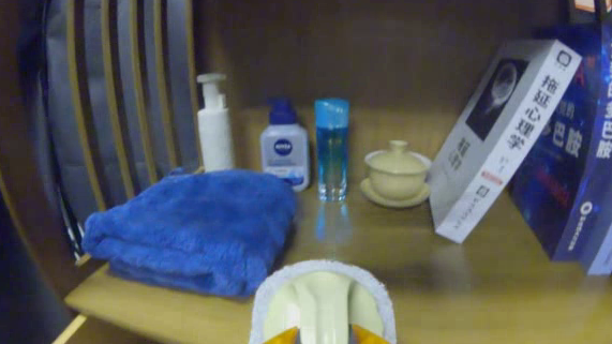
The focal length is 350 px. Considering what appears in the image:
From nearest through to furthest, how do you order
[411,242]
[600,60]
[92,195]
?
[600,60] → [411,242] → [92,195]

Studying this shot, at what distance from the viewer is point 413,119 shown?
0.465 m

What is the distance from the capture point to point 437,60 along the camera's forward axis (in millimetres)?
423

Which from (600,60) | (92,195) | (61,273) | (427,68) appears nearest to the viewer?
(600,60)

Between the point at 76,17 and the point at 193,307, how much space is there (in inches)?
12.68

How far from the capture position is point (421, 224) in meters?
0.373

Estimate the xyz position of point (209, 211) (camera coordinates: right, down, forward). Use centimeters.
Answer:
(-8.5, 3.9, 30.0)

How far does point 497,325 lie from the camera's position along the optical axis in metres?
0.215

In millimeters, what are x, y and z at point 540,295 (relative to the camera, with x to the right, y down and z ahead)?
(204, 120, 238)

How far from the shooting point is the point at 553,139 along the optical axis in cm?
30.2

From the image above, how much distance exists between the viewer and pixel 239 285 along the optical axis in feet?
0.831

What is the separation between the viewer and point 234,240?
26.1cm

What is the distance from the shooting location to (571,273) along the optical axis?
10.08 inches

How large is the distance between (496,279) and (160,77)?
449mm

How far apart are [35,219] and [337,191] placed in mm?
344

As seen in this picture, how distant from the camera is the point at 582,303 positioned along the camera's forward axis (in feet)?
0.703

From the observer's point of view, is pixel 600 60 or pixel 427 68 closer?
pixel 600 60

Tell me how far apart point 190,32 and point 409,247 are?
431 millimetres

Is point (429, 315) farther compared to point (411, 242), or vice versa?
point (411, 242)

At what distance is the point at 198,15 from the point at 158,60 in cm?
12.6

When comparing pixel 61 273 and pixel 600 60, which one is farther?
pixel 61 273

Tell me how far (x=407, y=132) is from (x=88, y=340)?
0.485 metres

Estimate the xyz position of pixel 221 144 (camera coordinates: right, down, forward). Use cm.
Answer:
(-11.2, -4.3, 45.3)
